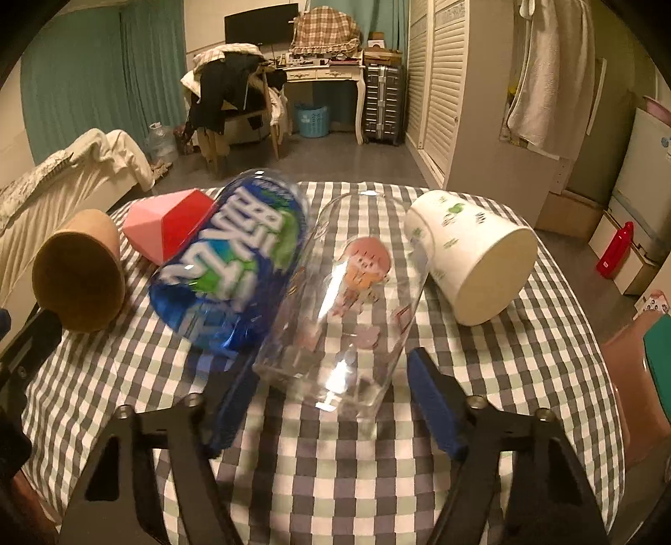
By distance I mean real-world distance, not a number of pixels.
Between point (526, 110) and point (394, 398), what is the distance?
4.023 feet

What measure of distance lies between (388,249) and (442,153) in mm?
1396

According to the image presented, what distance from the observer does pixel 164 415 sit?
0.203 feet

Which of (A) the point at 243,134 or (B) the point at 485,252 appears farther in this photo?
(A) the point at 243,134

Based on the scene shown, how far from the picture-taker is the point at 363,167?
1.601 m

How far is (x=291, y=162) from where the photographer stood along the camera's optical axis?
1.681 metres

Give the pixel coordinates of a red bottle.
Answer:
(615, 250)

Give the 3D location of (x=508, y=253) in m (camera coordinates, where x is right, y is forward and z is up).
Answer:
(0.088, 0.111, 0.014)

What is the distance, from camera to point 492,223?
4.46 inches

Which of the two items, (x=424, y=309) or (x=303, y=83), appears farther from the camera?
(x=303, y=83)

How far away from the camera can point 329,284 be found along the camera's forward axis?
101mm

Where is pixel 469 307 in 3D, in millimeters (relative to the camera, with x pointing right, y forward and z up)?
(74, 130, -14)

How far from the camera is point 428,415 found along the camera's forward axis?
0.272 ft

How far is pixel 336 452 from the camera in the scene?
10.3 cm

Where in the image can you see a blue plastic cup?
[235,260]

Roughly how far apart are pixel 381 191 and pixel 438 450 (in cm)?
24.7

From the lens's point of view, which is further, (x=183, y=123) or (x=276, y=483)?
(x=183, y=123)

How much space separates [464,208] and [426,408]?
110 millimetres

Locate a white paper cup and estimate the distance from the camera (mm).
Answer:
[474, 256], 111 mm

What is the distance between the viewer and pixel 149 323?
0.493ft
